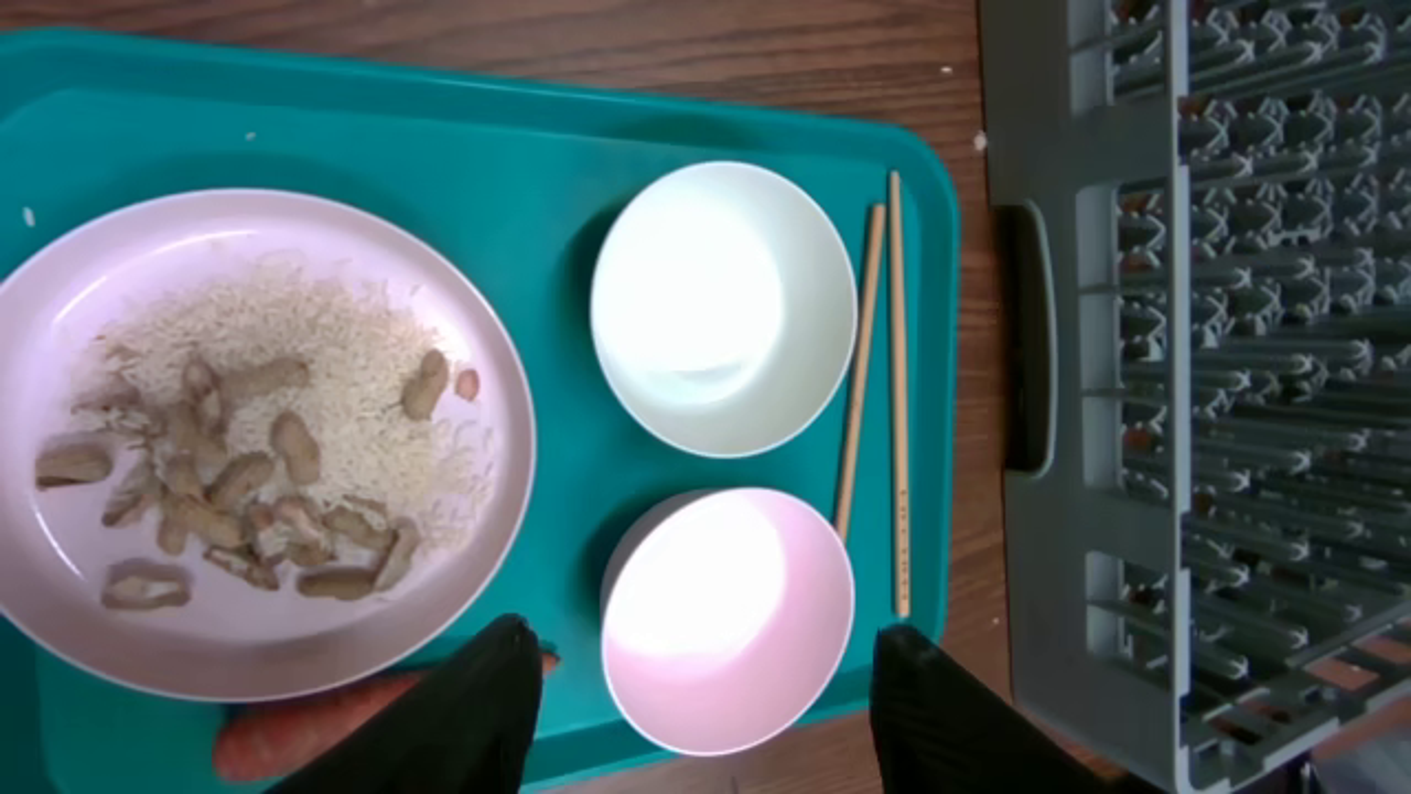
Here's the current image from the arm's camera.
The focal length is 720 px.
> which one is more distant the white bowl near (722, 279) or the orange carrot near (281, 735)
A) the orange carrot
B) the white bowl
B
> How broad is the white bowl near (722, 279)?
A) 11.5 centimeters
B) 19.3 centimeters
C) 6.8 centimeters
A
